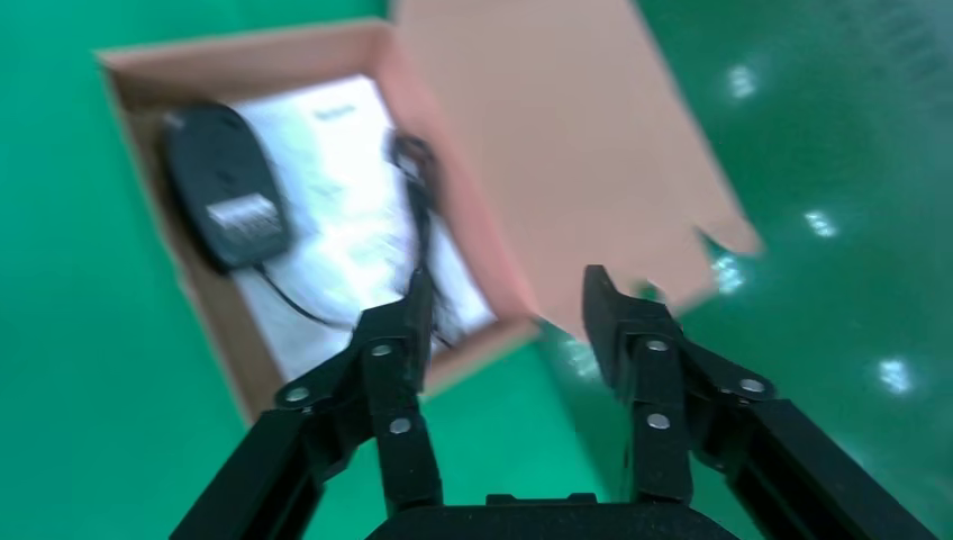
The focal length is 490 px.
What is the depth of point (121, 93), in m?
0.275
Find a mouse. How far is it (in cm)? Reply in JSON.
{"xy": [225, 186], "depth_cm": 29.2}
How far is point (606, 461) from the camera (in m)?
0.380
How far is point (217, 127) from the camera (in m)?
0.298
